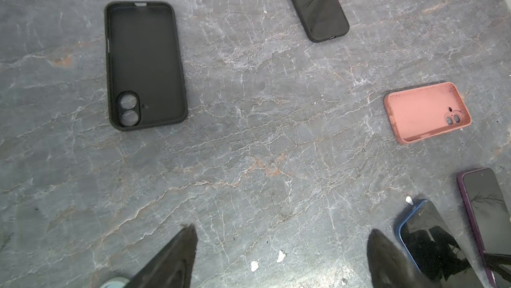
Prompt: With sorted(objs, key=lambda o: -o.x), would the salmon-pink case at (x=427, y=112) appear before or after a detection at the image's centre column?
Response: before

Prompt: In photo terms, if a rope tied to the black phone case at (x=144, y=66) is pulled rightwards, does the black phone case at (x=144, y=66) move away from the centre or toward the centre?
Response: toward the centre

